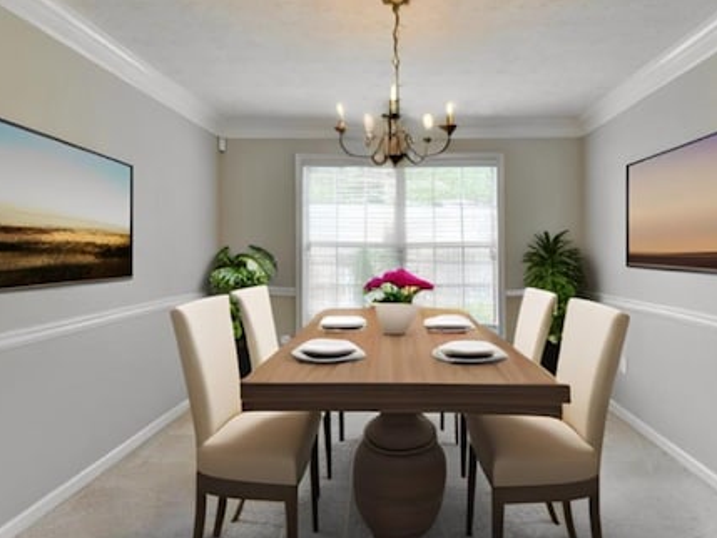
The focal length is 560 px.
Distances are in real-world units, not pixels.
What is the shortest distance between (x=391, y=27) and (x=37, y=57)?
5.77 feet

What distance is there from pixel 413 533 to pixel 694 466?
2.07 meters

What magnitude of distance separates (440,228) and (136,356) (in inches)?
116

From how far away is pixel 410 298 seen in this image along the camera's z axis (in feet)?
8.58

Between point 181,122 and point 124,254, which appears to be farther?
point 181,122

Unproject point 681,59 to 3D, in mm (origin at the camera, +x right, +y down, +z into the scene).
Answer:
(1908, -1243, 3274)

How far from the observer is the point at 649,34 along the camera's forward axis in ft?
10.2

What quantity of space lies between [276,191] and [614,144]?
9.70 feet

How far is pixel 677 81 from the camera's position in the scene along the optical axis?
3.38 meters

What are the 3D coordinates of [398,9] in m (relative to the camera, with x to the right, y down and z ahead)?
(0.20, -1.28, 2.73)

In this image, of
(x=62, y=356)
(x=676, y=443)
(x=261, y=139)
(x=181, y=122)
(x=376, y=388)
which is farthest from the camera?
(x=261, y=139)

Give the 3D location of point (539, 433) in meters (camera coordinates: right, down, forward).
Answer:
(0.69, 0.62, 2.16)

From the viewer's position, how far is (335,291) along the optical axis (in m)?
5.41

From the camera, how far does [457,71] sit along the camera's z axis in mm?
3736

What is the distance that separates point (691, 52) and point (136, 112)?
3.38 metres

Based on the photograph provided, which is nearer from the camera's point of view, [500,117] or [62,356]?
[62,356]

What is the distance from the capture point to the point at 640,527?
2562mm

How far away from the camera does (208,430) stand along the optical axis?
2.16m

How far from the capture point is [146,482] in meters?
3.07

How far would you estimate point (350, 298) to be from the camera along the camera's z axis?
5.38m

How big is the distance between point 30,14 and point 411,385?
2.43m

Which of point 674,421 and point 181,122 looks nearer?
point 674,421

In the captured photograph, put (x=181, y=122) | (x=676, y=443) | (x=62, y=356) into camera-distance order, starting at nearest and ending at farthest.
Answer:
(x=62, y=356) < (x=676, y=443) < (x=181, y=122)
